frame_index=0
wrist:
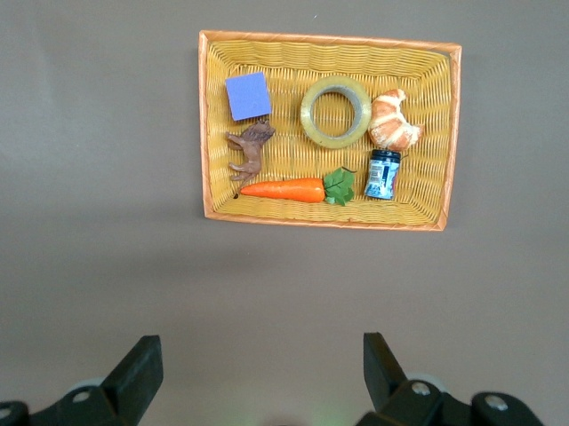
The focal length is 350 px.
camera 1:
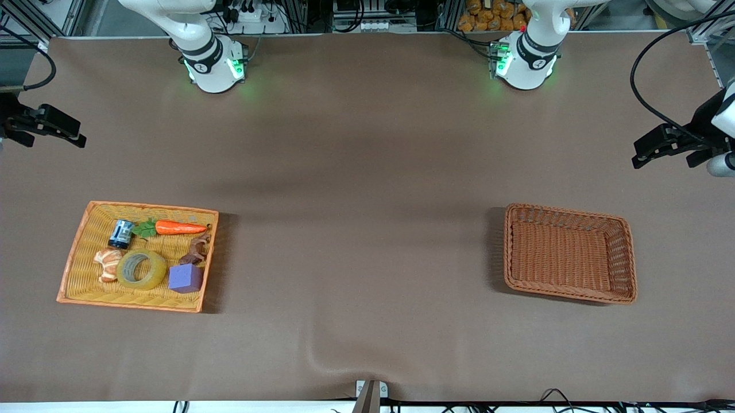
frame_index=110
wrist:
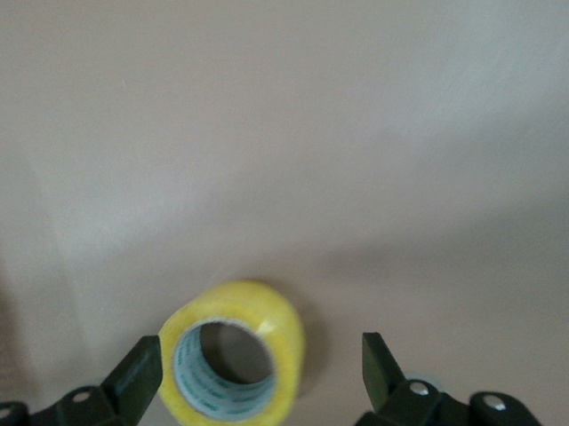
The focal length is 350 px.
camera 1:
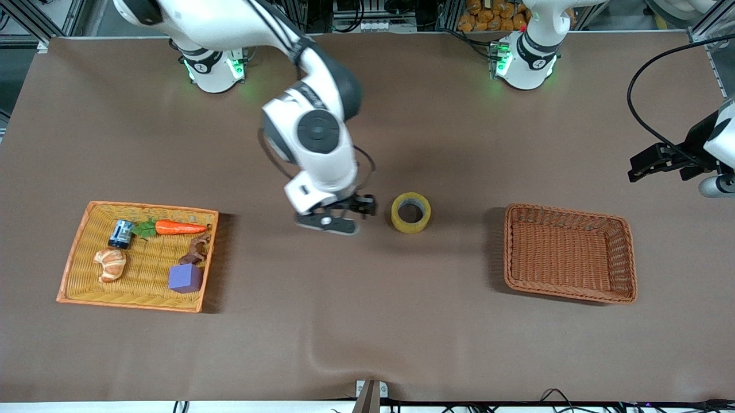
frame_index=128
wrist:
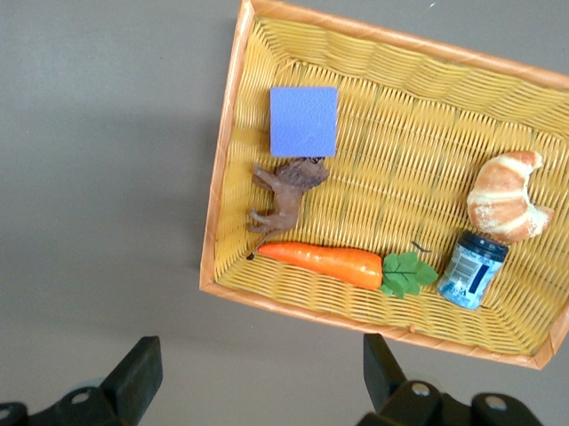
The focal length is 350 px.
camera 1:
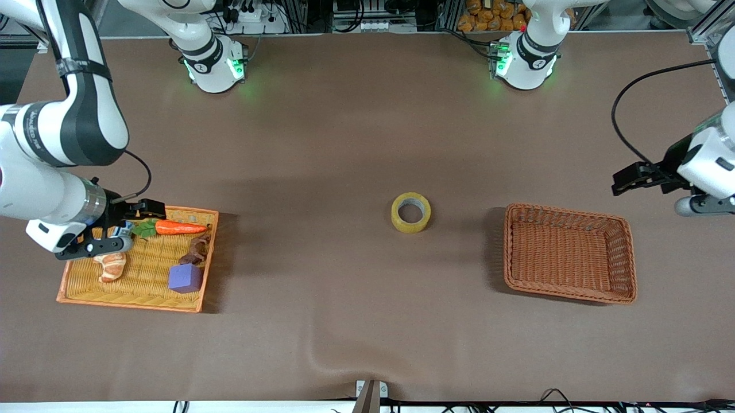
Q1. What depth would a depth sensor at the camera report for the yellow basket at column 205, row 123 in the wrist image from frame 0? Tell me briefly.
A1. Roughly 51.8 cm.

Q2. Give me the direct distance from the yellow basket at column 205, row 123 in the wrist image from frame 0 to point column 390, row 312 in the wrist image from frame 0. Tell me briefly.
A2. ~46.9 cm

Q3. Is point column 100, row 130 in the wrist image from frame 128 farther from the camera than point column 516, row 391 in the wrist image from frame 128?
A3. No

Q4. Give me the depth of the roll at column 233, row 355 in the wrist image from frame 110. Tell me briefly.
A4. Approximately 29.5 cm.

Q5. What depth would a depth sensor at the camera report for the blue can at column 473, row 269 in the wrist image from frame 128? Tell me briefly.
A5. Looks like 36.3 cm.

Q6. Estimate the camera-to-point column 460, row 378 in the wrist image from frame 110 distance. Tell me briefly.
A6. Around 27.2 cm.

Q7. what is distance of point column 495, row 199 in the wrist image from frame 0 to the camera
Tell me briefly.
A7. Point column 495, row 199 in the wrist image from frame 0 sits about 60.8 cm away.

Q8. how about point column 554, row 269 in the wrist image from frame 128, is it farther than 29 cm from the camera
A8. Yes

